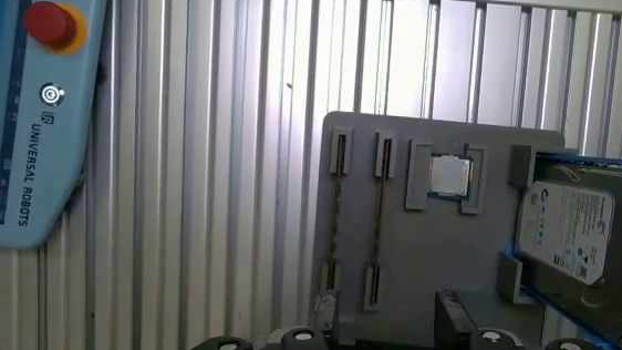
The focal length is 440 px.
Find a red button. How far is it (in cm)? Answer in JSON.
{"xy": [50, 23], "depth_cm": 30.2}
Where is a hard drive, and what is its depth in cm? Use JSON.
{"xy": [593, 249], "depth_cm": 26.9}
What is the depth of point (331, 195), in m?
0.367
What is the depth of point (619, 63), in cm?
37.5
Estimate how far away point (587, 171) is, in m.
0.283
